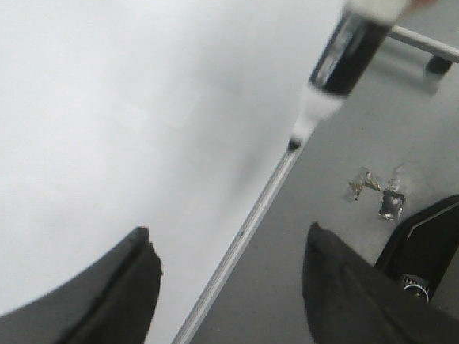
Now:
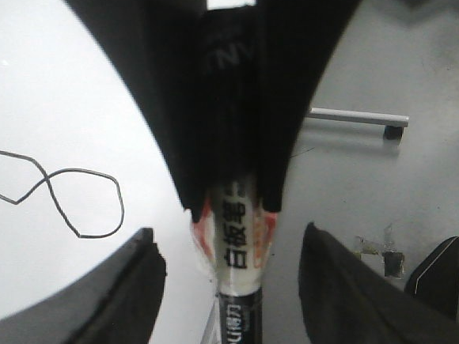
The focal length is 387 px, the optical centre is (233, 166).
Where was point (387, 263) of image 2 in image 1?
[385, 202]
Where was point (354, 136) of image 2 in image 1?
[396, 59]
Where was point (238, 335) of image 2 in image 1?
moved
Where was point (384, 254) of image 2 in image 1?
[385, 192]
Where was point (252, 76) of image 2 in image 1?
moved
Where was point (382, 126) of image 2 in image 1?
[429, 55]
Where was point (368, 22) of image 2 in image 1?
out of view
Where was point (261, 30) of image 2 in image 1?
moved
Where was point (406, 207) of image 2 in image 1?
[424, 151]
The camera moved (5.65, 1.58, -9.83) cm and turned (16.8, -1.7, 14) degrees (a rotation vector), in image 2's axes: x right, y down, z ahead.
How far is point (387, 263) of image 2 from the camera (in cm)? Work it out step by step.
In image 1: (385, 202)
Lens distortion: small
Corrected for the turn = (385, 202) rotated by (-16.8, 1.7, -14) degrees = (427, 279)
Shift in x = 427 − 387 = 40 px
Pixels from centre = 427 − 233 = 194 px
Depth = (focal length × move right − pixels from centre × move ahead) / shift = (387 × 5.65 − 194 × (-9.83)) / 40 = (2186.55 − (-1907.02)) / 40 = 4093.57 / 40 = 102.3 cm
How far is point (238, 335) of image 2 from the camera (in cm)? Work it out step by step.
In image 1: it moved, so can't triangulate
Estimated depth ≈ 11.6 cm
